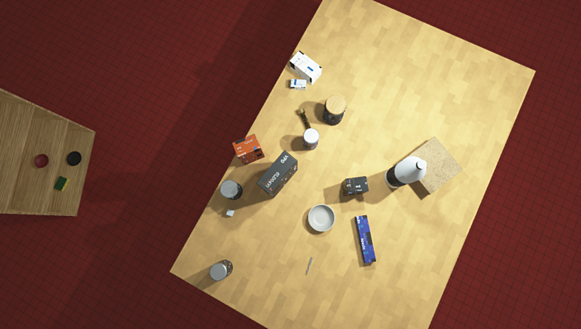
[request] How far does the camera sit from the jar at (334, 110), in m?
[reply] 1.26 m or so.
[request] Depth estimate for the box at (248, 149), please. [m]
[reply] Estimated at 1.22 m.
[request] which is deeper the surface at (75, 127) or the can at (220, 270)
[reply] The surface at (75, 127) is further.
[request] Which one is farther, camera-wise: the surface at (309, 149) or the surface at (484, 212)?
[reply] It would be the surface at (484, 212).
